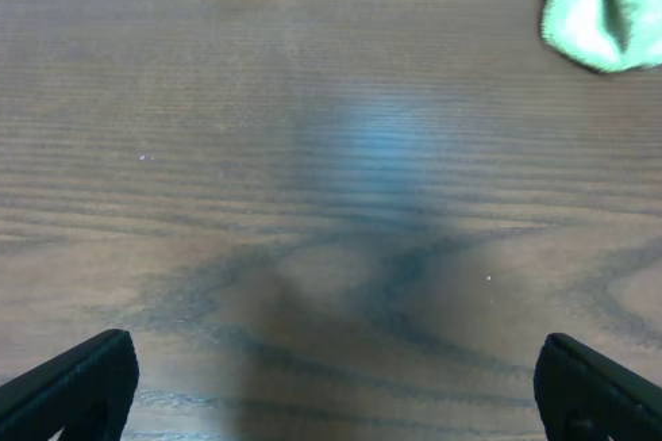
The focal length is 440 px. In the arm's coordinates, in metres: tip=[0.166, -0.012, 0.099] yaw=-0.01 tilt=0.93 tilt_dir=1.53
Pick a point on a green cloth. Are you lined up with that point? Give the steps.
Green cloth: pixel (645, 10)
Spot straight below the gripper: (318, 387)
Error right in the image ~ 0.208 m
Error up in the image ~ 0.225 m
Image right, in the arm's axes = (cos(yaw), sin(yaw)) = (cos(-0.01), sin(-0.01)) = (1.000, -0.010)
Image up, in the arm's axes = (-sin(yaw), cos(yaw)) = (0.010, 1.000)
Move = error right * image right + error up * image up = 0.208 * (1.000, -0.010) + 0.225 * (0.010, 1.000) = (0.210, 0.223) m
New position = tip + move = (0.166, -0.012) + (0.210, 0.223) = (0.376, 0.211) m
Distance to move = sqrt(0.210**2 + 0.223**2) = 0.306 m
Lined up (within 0.02 m)? 0.306 >= 0.02, so no
